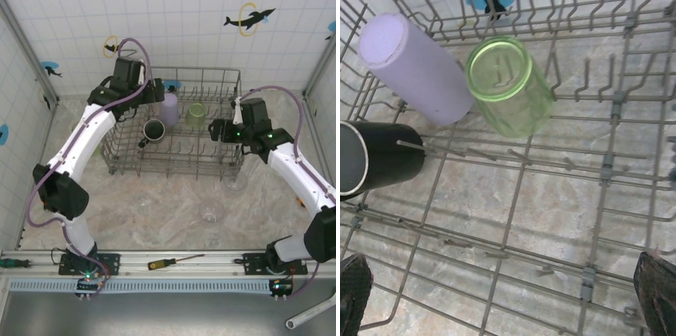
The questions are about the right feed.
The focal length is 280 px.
I need to know whether the mug seen at [367, 164] is less than 30 cm from the hand's fingertips. Answer yes or no. -> Yes
